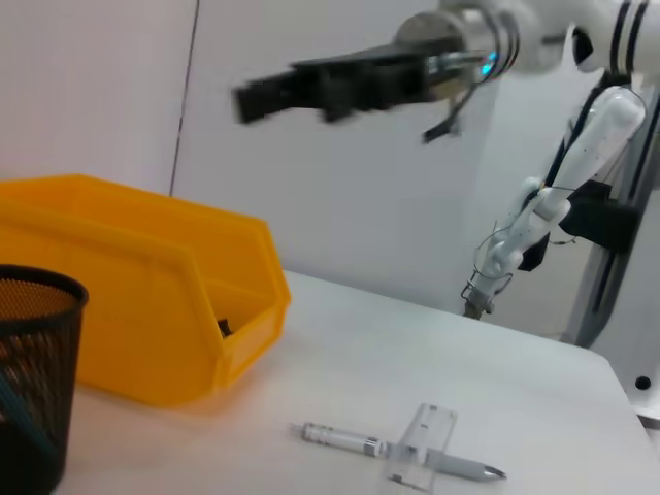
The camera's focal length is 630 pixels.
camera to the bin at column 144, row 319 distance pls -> 0.404 meters.
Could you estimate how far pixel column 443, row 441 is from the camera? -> 0.457 meters.
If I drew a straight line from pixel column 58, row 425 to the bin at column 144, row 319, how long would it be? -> 0.095 meters.
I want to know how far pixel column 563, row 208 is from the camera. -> 1.794 meters.
